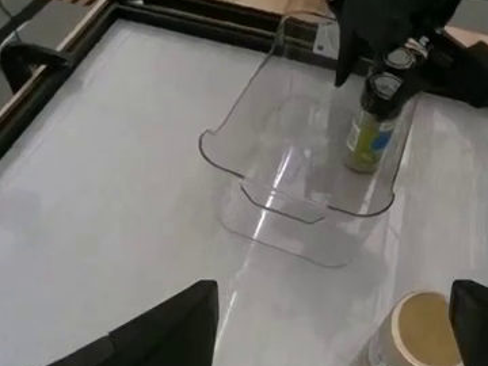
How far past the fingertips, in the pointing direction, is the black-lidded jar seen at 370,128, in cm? Something like 36.6 cm.
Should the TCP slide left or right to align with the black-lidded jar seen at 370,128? Right, no doubt.
